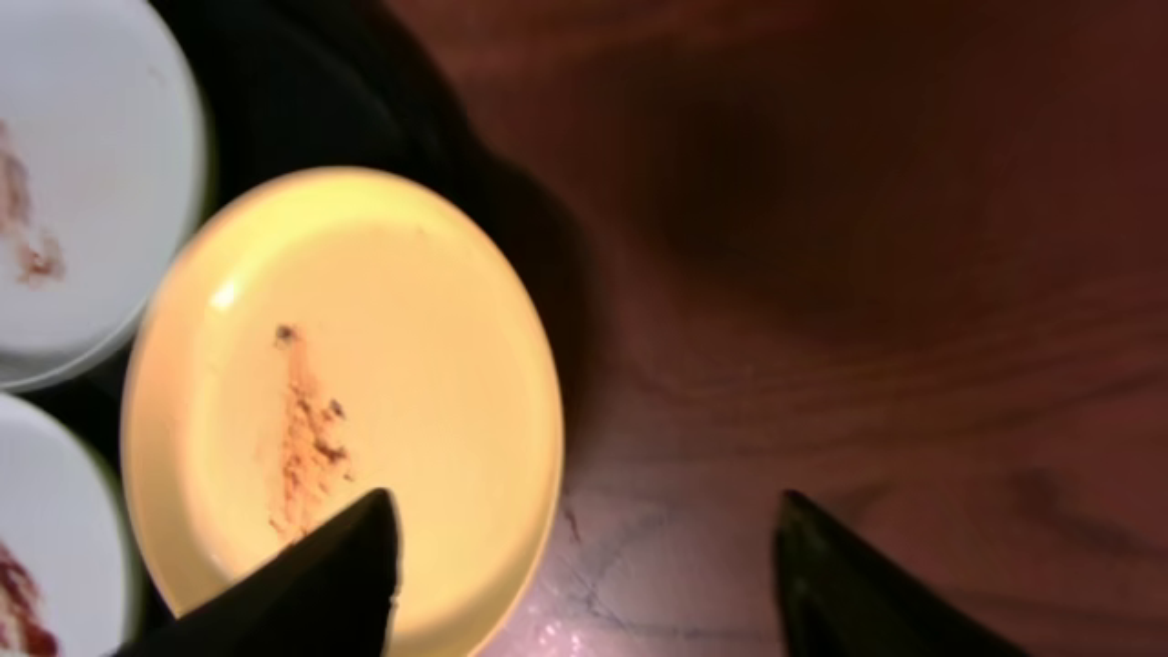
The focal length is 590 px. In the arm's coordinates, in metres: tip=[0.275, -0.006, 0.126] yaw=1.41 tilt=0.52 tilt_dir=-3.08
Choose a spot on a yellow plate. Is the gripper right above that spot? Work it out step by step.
Yellow plate: at (338, 402)
Going straight down, the gripper lands at: (624, 442)
Error right in the picture ≈ -0.109 m
Error up in the picture ≈ 0.015 m
Picture right, in the arm's axes = (cos(yaw), sin(yaw)) = (cos(1.41), sin(1.41)) = (0.160, 0.987)
Picture up, in the arm's axes = (-sin(yaw), cos(yaw)) = (-0.987, 0.160)
Move = error right × picture right + error up × picture up = -0.109 × (0.160, 0.987) + 0.015 × (-0.987, 0.160) = (-0.032, -0.105) m
New position = tip + move = (0.275, -0.006) + (-0.032, -0.105) = (0.243, -0.111) m
Length of the move = √((-0.032)² + (-0.105)²) = 0.110 m
Lined up (within 0.02 m)? 0.110 ≥ 0.02, so no
